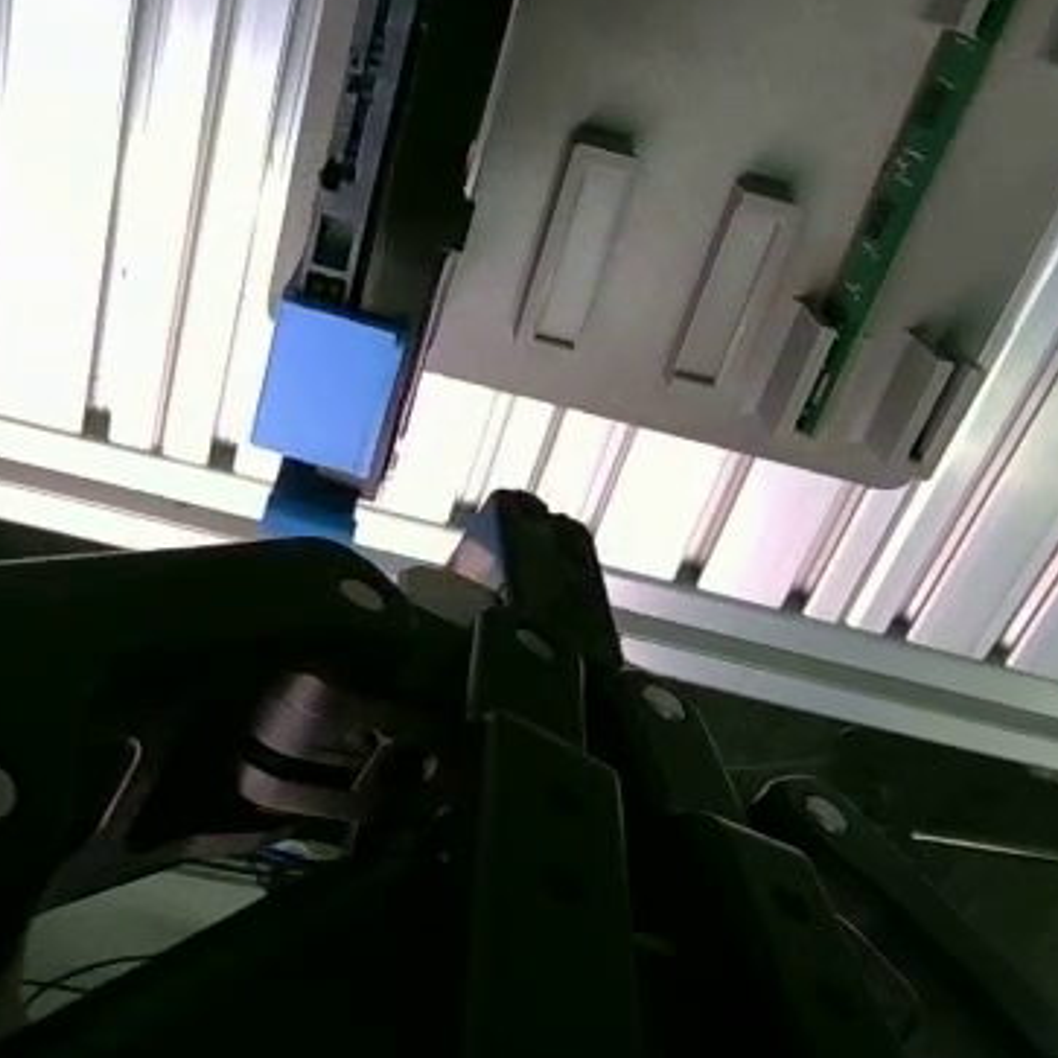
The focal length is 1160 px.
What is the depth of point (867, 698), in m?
0.41
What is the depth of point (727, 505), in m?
0.38
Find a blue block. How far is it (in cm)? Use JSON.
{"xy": [322, 412], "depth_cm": 19.1}
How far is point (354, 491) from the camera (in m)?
0.20
